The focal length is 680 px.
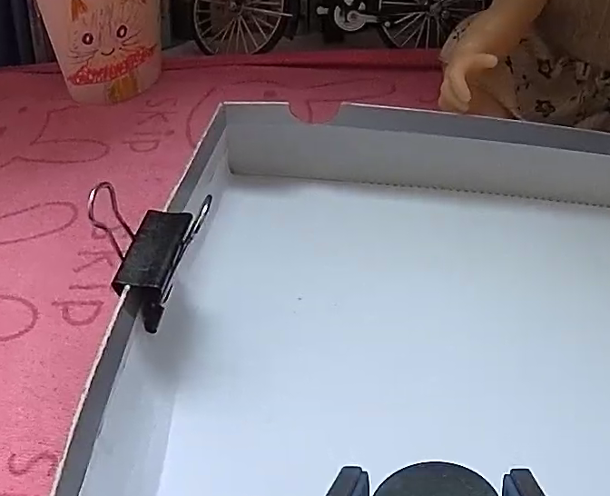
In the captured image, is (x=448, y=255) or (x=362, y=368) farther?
(x=448, y=255)

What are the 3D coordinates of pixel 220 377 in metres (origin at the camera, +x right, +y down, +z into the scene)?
(-0.027, 0.039, 0.206)

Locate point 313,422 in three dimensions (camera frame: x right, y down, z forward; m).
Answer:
(0.002, 0.051, 0.195)

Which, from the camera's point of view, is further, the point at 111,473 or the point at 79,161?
the point at 79,161

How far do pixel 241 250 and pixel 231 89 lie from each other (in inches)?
5.33

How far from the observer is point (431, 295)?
23.2cm

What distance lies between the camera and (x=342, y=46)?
1.261 feet

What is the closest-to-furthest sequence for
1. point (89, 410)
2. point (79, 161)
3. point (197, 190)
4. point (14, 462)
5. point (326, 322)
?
point (89, 410) → point (14, 462) → point (326, 322) → point (197, 190) → point (79, 161)

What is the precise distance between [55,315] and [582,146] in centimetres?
21.4

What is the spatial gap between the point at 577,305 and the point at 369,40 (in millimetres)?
219

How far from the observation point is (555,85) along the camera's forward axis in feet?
1.051

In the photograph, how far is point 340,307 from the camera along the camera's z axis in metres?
0.229

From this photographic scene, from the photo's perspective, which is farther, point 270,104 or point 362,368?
point 270,104

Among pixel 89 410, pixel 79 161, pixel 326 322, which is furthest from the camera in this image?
pixel 79 161

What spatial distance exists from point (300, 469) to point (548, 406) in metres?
0.079

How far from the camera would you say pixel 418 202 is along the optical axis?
0.893ft

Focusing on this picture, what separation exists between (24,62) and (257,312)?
278mm

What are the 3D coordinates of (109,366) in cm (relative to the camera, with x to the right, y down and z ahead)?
(-5.4, 3.1, 17.8)

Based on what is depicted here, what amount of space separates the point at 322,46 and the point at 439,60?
6.9cm

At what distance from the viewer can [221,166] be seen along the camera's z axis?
273 millimetres

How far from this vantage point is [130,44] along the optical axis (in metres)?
0.336

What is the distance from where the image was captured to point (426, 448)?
186 mm

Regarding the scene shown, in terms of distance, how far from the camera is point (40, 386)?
0.211 meters
